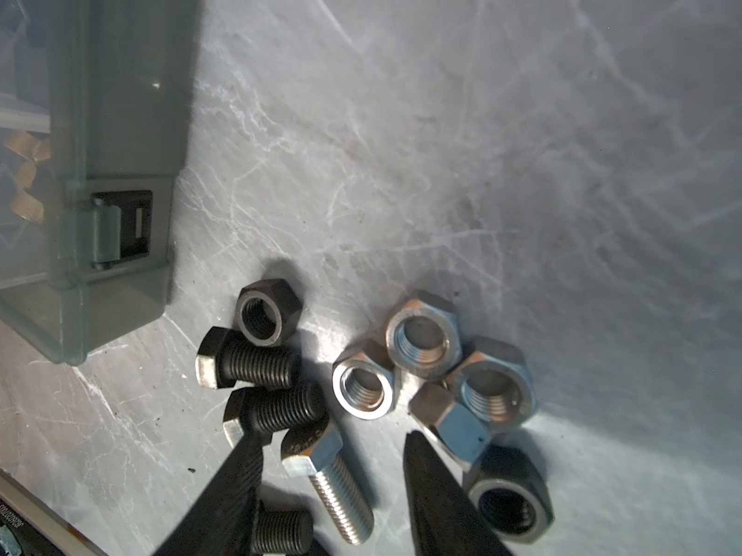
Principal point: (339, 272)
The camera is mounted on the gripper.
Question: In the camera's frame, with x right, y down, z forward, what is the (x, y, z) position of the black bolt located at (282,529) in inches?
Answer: (-0.9, 4.5, 5.7)

